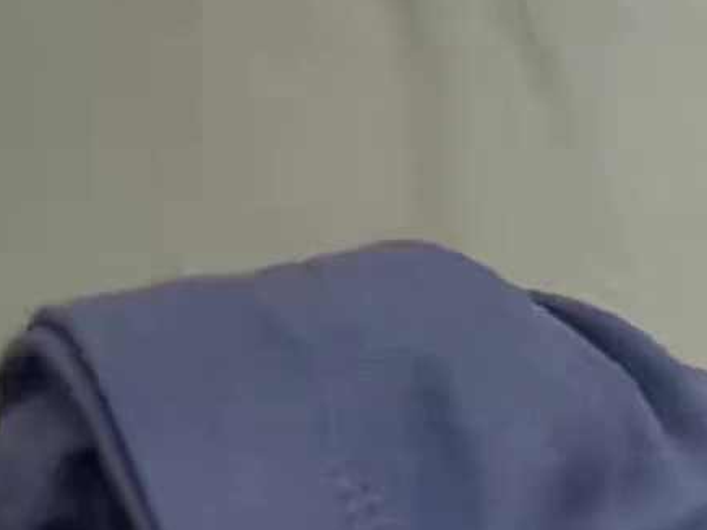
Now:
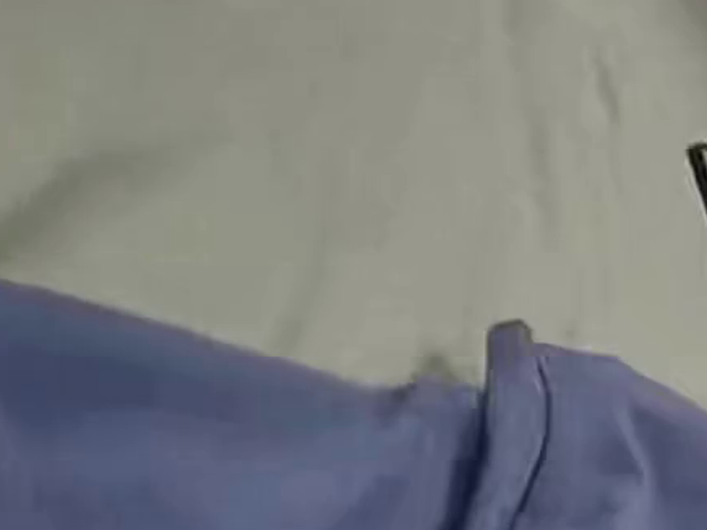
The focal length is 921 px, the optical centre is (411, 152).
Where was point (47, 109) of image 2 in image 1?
out of view
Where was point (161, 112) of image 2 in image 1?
out of view
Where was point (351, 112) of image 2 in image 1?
out of view
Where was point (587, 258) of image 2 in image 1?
out of view
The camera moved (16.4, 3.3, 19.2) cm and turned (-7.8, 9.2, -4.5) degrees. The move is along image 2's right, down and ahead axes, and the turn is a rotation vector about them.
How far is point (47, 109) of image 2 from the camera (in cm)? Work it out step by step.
Match in image 1: out of view, so can't triangulate
Depth by eye ≈ 18.9 cm
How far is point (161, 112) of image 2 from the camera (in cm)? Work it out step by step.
Match in image 1: out of view, so can't triangulate
Depth by eye ≈ 21.9 cm
